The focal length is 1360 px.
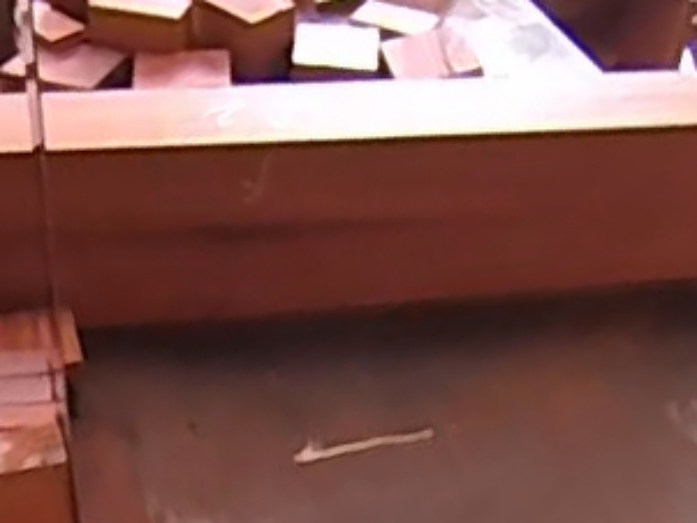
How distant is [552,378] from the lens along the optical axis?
659 millimetres

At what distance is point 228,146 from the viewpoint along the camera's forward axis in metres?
0.651

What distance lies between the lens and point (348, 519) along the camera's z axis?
0.586 m

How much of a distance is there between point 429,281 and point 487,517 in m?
0.147

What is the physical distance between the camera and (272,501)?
23.30 inches

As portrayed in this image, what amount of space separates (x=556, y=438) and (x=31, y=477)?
0.242 metres

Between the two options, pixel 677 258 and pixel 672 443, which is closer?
pixel 672 443

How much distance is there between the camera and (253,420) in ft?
2.071

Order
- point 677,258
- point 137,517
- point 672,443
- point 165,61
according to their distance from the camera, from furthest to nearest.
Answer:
point 165,61 > point 677,258 > point 672,443 > point 137,517

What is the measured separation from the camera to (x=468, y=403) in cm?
64.3

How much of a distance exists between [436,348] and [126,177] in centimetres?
17.4

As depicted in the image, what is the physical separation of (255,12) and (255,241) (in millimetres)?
230

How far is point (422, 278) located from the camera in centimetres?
69.7

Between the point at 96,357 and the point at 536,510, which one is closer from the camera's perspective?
the point at 536,510

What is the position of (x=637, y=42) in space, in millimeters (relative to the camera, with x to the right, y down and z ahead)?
(326, -247, 1546)

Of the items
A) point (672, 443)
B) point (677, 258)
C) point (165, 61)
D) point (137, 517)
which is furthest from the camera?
point (165, 61)

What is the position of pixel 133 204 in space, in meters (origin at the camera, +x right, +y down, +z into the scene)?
(-0.104, -0.027, 0.648)

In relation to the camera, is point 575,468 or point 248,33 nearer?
point 575,468

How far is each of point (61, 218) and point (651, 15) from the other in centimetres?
103.6

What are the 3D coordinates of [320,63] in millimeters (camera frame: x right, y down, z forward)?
(-18, -127, 871)

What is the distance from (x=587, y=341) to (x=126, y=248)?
9.16 inches

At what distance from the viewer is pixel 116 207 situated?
644mm

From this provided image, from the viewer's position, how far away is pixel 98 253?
2.131 feet
